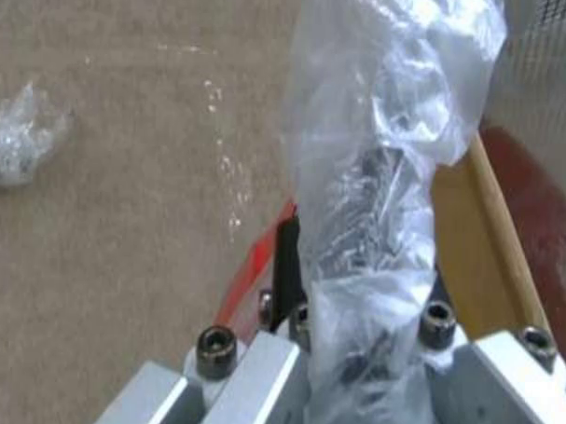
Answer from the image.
Need the camera-distance difference: point [203, 169] minus point [79, 294]. Give it in centimeters. A rough figure will do. Number only. 10
Compute the depth of point [237, 5] in camera coordinates. Give it in centimeters. A rough figure will do. Number only. 71
what is distance of point [155, 342] to the camera
Give it in centimeters. A rough figure will do. Number only. 48
depth from camera for point [66, 32]
Give it in centimeters. A rough figure will do. Number only. 59
Tell me the distance from the viewpoint to point [259, 137]. Give it in centimeters. A rough figure will do. Number only. 62
Camera distance of point [227, 250]? Give it in centimeters. A rough figure will do. Number only. 54
